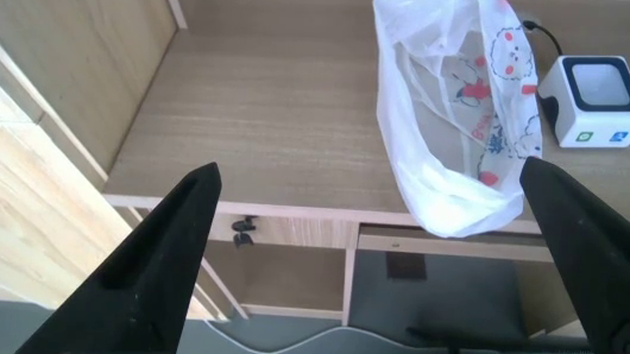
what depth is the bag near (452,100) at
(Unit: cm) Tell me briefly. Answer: Close to 57.1 cm.
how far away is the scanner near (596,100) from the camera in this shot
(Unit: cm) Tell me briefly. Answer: Maybe 49.1 cm.
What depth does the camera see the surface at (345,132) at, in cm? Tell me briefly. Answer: 54.4 cm from the camera.
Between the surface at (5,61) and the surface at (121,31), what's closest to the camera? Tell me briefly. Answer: It looks like the surface at (5,61) is nearer.
